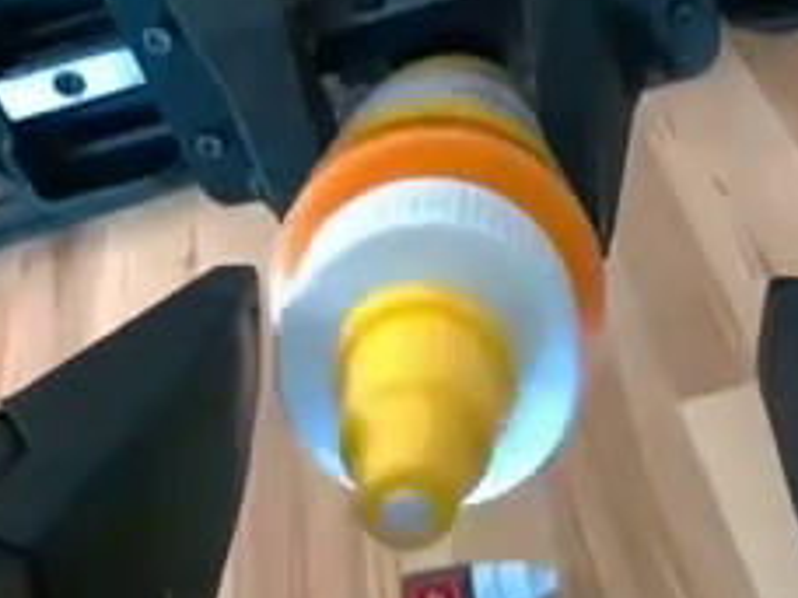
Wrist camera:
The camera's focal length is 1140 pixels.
Operator: Let me know whether the bottle at pixel (435, 267) exceeds 0.06 m in width.
Options: No | Yes
Robot: No
